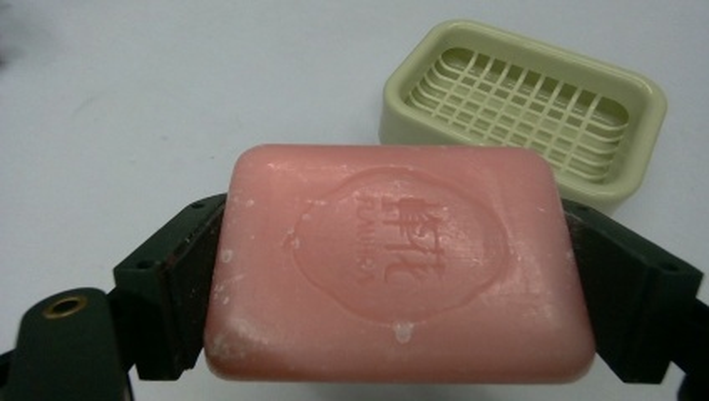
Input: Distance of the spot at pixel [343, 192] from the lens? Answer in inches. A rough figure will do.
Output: 3
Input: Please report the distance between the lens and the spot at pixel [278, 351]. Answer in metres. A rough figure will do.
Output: 0.06
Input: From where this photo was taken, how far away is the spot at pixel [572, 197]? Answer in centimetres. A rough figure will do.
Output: 15
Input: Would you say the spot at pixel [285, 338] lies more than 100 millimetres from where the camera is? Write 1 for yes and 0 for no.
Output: 0
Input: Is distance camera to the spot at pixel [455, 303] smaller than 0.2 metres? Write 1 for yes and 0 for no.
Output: 1
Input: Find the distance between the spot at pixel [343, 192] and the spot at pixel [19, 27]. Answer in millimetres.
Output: 369
